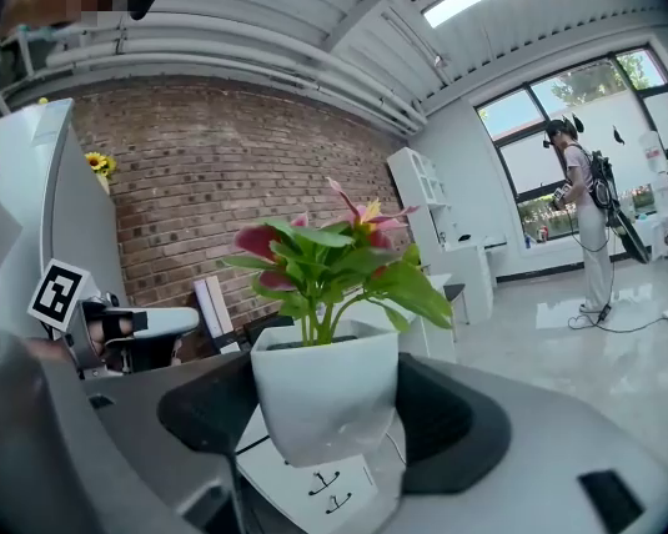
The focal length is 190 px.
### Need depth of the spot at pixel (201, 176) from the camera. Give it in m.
roughly 0.81 m

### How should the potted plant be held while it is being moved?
Grip it gently by the sides of the pot, keep it upright, and avoid squeezing the leaves or flowers.

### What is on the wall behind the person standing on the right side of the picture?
A large window

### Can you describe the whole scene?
A gripper holds a white pot with a leafy plant and pink flowers in a bright room with a brick wall and white furniture. On the right, a person wearing headgear and a backpack stands on a shiny floor near large windows. Pipes run along the ceiling, and a black and white square marker is visible on the left.

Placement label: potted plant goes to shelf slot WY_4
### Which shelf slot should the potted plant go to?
The potted plant should go to shelf slot WY_4.

